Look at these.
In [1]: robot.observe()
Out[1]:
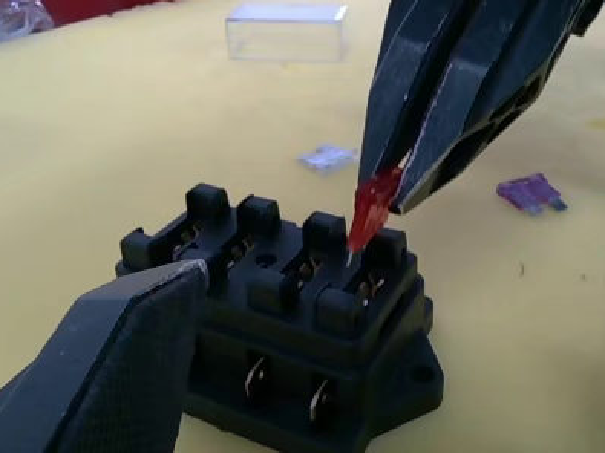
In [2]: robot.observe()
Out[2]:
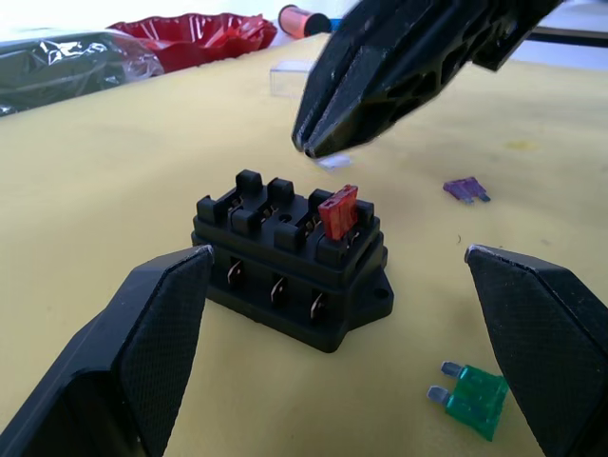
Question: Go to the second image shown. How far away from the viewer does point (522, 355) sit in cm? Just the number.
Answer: 7.7

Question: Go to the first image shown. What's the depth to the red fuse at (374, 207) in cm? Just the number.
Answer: 12.4

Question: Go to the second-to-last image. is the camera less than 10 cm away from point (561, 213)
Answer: no

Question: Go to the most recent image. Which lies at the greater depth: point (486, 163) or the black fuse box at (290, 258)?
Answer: point (486, 163)

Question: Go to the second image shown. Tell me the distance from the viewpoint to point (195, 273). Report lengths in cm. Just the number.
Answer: 8.9

